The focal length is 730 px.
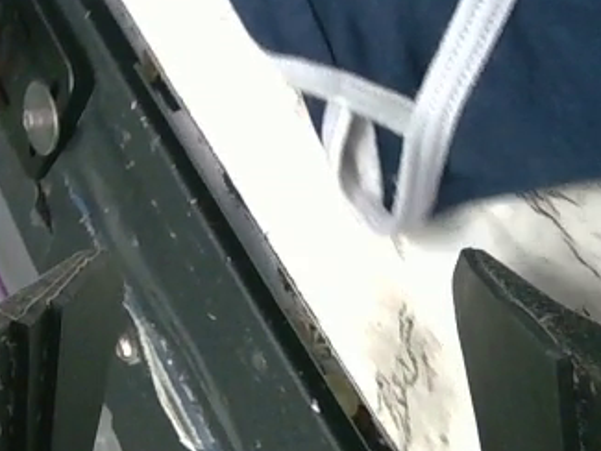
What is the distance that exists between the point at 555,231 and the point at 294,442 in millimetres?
119

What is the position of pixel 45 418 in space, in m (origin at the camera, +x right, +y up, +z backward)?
(-0.038, -0.029, -0.110)

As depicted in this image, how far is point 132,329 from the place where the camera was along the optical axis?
28.6 centimetres

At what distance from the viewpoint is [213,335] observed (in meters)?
0.252

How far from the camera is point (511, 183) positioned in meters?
0.148

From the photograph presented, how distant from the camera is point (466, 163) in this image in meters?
0.152

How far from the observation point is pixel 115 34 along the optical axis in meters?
0.270

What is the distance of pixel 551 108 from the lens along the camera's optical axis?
13.6 cm

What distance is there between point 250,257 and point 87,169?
96 mm

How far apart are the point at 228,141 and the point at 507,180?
3.97 inches

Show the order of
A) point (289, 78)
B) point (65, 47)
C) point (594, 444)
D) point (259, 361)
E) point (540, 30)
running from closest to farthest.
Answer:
point (594, 444), point (540, 30), point (289, 78), point (259, 361), point (65, 47)

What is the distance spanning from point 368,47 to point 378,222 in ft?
0.143

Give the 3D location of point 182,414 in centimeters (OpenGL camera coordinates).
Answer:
(-4.3, -6.9, -27.0)

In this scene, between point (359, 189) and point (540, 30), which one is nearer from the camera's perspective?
point (540, 30)

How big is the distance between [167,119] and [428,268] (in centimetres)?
12.4

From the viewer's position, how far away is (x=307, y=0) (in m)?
0.166

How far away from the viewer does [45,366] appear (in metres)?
0.109

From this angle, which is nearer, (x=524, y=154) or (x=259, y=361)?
(x=524, y=154)

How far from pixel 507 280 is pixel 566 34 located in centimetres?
4.7

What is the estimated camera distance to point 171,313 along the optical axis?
0.269 metres

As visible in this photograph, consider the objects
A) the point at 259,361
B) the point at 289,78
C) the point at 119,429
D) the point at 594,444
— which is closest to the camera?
the point at 594,444

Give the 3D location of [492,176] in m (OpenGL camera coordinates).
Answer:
(0.040, 0.010, -0.150)

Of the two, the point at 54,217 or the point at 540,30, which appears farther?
the point at 54,217
